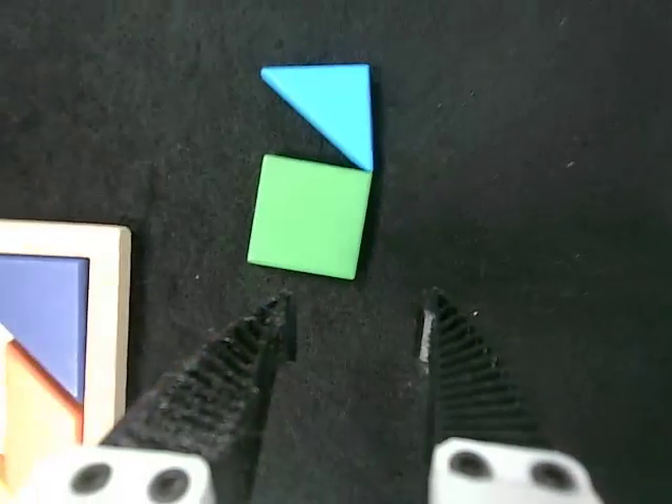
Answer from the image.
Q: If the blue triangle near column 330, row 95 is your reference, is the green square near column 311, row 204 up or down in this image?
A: down
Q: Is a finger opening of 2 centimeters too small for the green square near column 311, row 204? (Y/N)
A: Y
